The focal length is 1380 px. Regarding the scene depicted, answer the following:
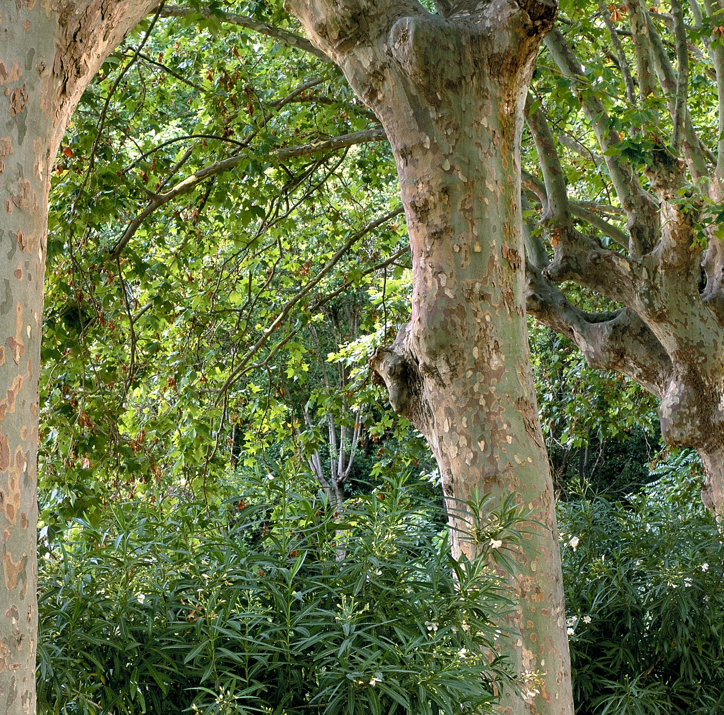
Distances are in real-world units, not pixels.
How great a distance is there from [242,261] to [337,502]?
317 inches

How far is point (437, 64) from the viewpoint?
810 centimetres

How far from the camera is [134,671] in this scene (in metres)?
5.32

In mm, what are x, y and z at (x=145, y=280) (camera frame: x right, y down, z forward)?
(-1917, -669, 12291)

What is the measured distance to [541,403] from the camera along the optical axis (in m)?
18.1

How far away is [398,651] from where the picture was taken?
5.46 m

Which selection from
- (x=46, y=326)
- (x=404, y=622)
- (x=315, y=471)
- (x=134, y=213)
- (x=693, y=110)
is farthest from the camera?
(x=693, y=110)

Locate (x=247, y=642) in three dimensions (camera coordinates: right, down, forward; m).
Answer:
(-0.45, 1.12, 5.34)

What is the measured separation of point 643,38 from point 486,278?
175 inches

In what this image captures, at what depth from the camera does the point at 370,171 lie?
47.6 feet

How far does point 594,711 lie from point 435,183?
12.1ft

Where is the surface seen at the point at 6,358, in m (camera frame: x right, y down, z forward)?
(-1.04, 0.01, 4.04)

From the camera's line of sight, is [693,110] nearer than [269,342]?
No

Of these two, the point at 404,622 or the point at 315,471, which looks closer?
the point at 404,622

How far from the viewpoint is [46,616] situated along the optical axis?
546 centimetres

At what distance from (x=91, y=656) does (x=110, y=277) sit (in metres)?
6.38

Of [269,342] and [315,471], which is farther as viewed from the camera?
[269,342]

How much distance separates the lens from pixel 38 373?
410 centimetres

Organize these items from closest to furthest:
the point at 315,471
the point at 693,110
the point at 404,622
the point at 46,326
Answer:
the point at 404,622
the point at 315,471
the point at 46,326
the point at 693,110

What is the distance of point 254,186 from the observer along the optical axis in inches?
490

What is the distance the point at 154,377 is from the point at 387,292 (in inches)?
114

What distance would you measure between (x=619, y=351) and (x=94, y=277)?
4.53m

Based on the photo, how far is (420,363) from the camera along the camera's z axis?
26.4ft
